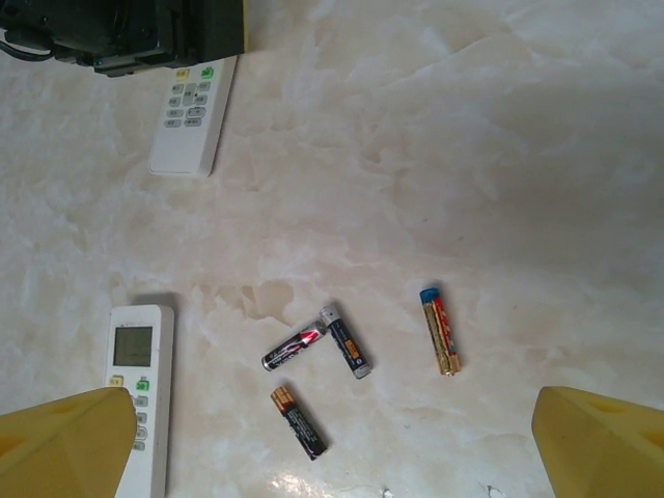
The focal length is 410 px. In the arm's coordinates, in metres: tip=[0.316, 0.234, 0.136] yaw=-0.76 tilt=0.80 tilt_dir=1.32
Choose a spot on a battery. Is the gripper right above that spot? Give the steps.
Battery: at (333, 321)
Going straight down, the gripper lands at: (445, 375)
Gap right in the image ~ -0.059 m
Gap up in the image ~ 0.028 m
Image right, in the arm's axes = (cos(yaw), sin(yaw)) = (cos(-0.76), sin(-0.76)) = (0.725, -0.689)
Image up, in the arm's axes = (-sin(yaw), cos(yaw)) = (0.689, 0.725)
Move = gap right * image right + gap up * image up = -0.059 * (0.725, -0.689) + 0.028 * (0.689, 0.725) = (-0.023, 0.061) m
Target = tip + move = (0.316, 0.234) + (-0.023, 0.061) = (0.293, 0.295) m
Distance to move = sqrt((-0.023)**2 + 0.061**2) = 0.065 m
Lined up (within 0.02 m)? 0.065 >= 0.02, so no
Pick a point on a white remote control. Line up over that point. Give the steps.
White remote control: at (197, 95)
Going straight down, the gripper lands at: (445, 375)
Gap right in the image ~ -0.160 m
Gap up in the image ~ 0.192 m
Image right, in the arm's axes = (cos(yaw), sin(yaw)) = (cos(-0.76), sin(-0.76)) = (0.725, -0.689)
Image up, in the arm's axes = (-sin(yaw), cos(yaw)) = (0.689, 0.725)
Move = gap right * image right + gap up * image up = -0.160 * (0.725, -0.689) + 0.192 * (0.689, 0.725) = (0.016, 0.249) m
Target = tip + move = (0.316, 0.234) + (0.016, 0.249) = (0.332, 0.483) m
Distance to move = sqrt(0.016**2 + 0.249**2) = 0.250 m
Lined up before the move (within 0.02 m)? 0.250 >= 0.02, so no
